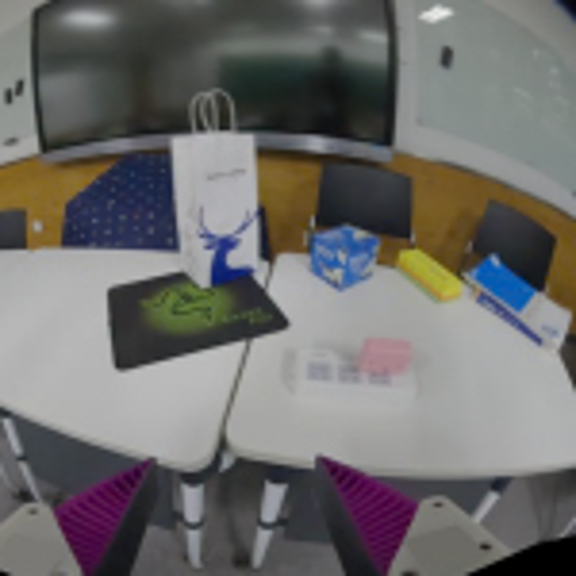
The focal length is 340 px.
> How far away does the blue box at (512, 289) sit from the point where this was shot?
72.6 centimetres
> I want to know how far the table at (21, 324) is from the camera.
51.0 centimetres
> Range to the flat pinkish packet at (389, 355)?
42.3 centimetres
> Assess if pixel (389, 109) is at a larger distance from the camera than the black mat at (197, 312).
yes
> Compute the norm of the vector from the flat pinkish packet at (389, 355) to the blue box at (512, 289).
55.6 centimetres
